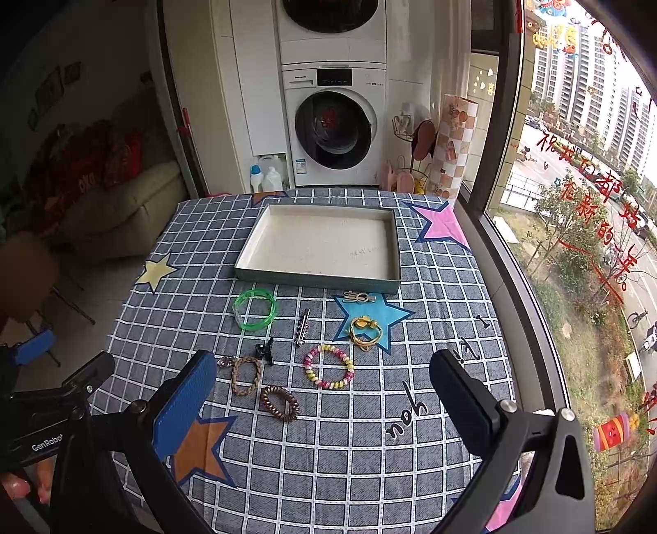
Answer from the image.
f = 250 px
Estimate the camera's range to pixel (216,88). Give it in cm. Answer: About 88.4 centimetres.
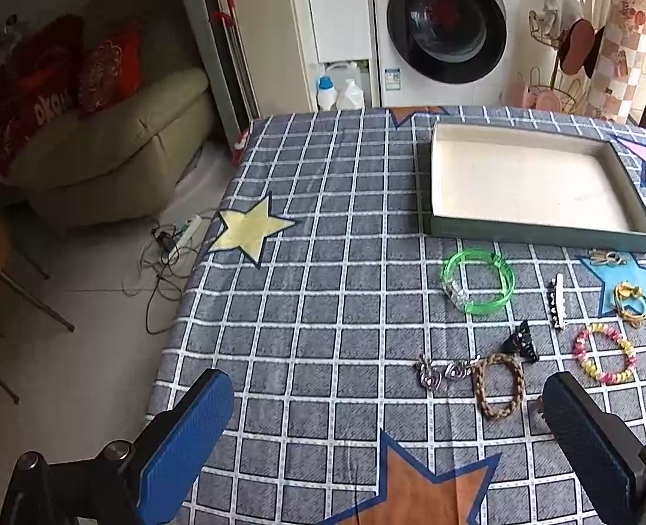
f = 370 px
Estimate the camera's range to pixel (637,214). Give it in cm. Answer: About 34.7 centimetres.
